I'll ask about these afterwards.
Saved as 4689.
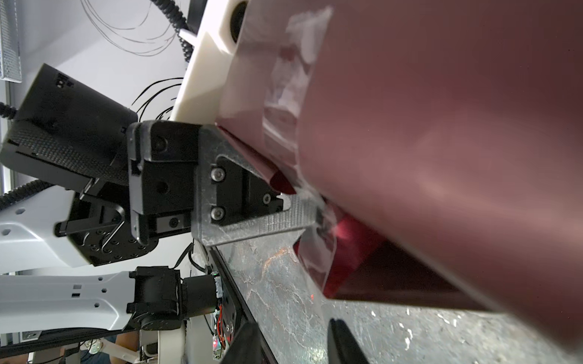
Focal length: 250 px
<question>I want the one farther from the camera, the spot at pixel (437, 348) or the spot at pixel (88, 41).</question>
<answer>the spot at pixel (88, 41)</answer>
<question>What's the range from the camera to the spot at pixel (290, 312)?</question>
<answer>261 mm</answer>
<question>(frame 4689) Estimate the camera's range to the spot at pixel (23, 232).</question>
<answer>202 mm</answer>
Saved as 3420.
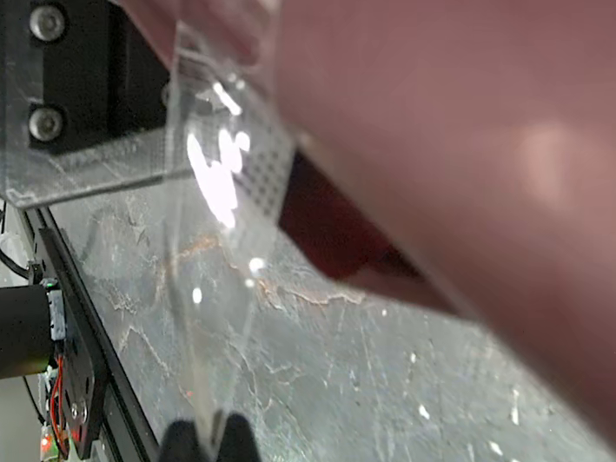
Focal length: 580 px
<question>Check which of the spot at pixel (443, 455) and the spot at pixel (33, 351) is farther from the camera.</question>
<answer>the spot at pixel (33, 351)</answer>
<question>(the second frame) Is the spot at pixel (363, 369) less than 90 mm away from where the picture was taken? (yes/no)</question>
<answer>no</answer>
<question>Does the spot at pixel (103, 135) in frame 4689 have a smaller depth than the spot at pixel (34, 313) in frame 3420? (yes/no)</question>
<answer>yes</answer>
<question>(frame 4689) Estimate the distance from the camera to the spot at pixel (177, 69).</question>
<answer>630 mm</answer>
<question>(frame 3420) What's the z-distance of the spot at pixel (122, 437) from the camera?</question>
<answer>364 mm</answer>
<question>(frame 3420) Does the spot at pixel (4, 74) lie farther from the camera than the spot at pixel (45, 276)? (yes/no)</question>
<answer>no</answer>
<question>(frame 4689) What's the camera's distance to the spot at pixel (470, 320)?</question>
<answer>119 mm</answer>
